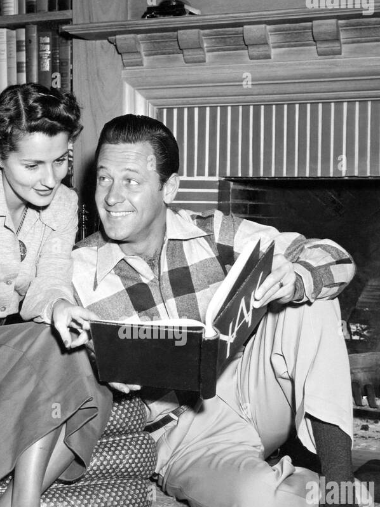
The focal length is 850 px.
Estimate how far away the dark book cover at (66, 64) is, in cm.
268.4
